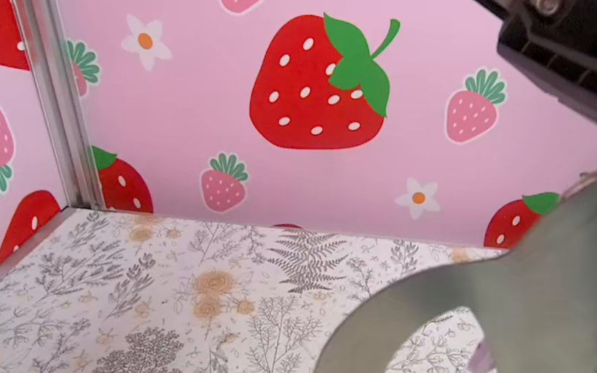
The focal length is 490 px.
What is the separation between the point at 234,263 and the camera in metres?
0.610

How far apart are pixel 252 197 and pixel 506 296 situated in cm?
66.3

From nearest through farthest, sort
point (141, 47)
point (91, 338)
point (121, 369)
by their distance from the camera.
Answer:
point (121, 369)
point (91, 338)
point (141, 47)

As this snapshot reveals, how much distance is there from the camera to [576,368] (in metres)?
0.092

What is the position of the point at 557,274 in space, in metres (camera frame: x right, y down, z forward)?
(0.050, 0.016, 0.086)

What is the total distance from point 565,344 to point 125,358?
0.469m

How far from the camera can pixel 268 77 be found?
0.656 meters

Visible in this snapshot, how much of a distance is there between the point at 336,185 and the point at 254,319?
243 mm

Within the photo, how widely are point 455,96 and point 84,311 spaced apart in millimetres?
480

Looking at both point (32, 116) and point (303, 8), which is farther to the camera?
point (32, 116)

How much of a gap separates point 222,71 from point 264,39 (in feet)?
0.230

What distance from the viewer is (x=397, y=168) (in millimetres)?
672

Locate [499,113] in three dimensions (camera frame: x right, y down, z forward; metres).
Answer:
(0.261, -0.086, 0.607)

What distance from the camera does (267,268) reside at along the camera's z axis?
1.971ft

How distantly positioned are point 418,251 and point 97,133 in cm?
47.1

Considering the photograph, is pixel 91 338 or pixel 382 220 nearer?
pixel 91 338

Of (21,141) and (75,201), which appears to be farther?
(75,201)

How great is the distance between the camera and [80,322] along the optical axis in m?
0.536

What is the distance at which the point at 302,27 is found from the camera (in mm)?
619

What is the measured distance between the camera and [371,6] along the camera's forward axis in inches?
23.21

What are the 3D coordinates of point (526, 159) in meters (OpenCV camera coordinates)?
(0.310, -0.033, 0.625)

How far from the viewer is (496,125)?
615 millimetres

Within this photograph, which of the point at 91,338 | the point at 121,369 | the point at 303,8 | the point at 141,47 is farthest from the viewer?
the point at 141,47
